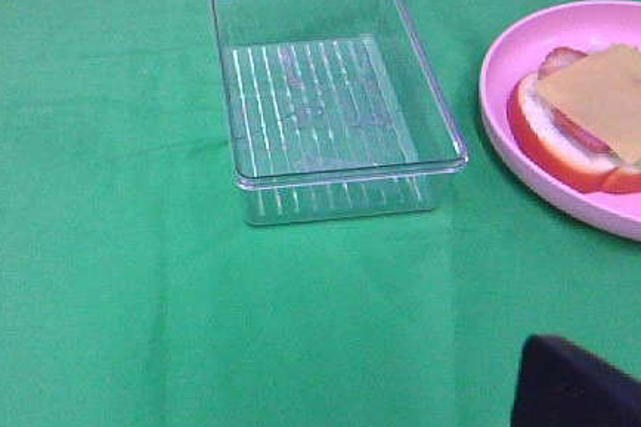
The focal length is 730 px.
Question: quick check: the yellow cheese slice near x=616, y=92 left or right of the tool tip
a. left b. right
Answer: b

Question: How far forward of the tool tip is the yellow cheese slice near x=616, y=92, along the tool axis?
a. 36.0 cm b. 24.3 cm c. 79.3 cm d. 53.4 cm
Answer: a

